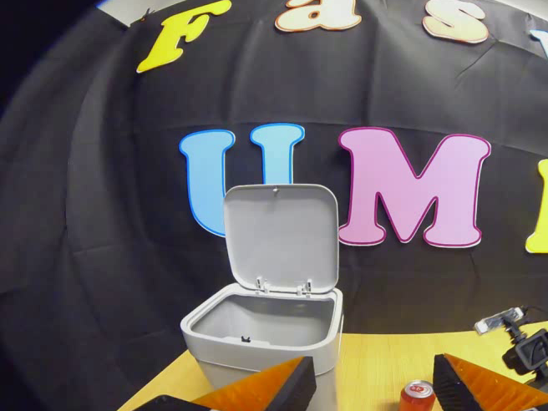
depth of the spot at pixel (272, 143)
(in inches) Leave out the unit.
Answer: 24.3
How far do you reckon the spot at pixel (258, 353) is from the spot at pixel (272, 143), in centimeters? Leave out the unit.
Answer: 49.9
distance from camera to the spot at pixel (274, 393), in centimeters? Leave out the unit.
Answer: 9.6
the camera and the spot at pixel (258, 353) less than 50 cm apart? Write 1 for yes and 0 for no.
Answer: 1
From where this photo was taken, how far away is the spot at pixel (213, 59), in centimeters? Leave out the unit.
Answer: 62.6
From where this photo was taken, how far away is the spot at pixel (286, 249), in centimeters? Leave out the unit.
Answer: 43.7
